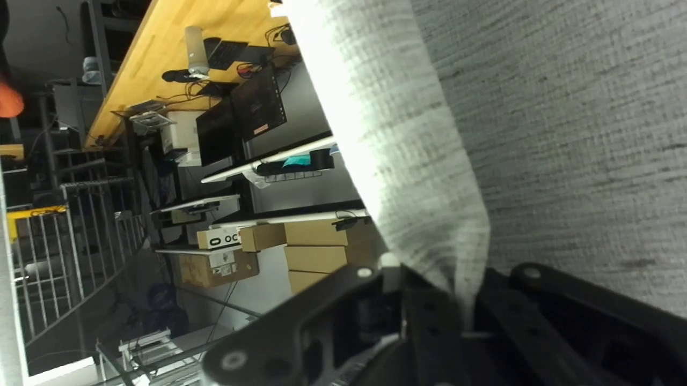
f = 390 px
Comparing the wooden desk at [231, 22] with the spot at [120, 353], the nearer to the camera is the wooden desk at [231, 22].
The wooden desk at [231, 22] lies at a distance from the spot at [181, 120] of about 155 centimetres.
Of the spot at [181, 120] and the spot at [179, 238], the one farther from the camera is the spot at [179, 238].
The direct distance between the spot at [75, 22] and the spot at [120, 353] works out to 276 centimetres.
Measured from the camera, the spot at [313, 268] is 205 centimetres away.
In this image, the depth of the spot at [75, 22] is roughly 325 centimetres.
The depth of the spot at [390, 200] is 13 centimetres.
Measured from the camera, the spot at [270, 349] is 9 centimetres away.
